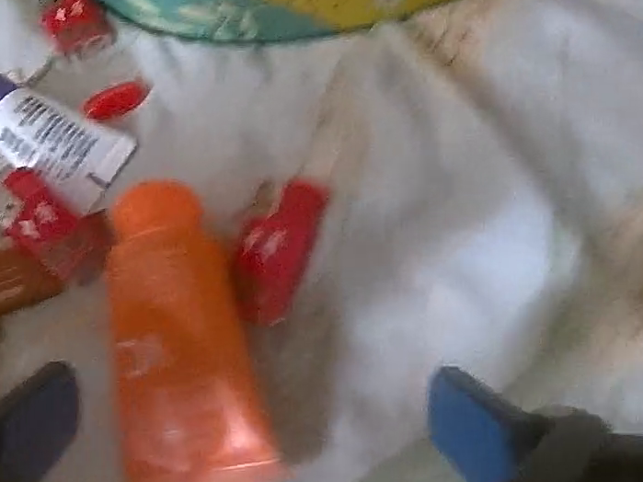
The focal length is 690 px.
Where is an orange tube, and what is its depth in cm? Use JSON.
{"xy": [192, 420], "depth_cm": 18.0}
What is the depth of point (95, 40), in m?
0.273
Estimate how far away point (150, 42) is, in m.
0.268
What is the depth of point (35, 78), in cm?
27.8
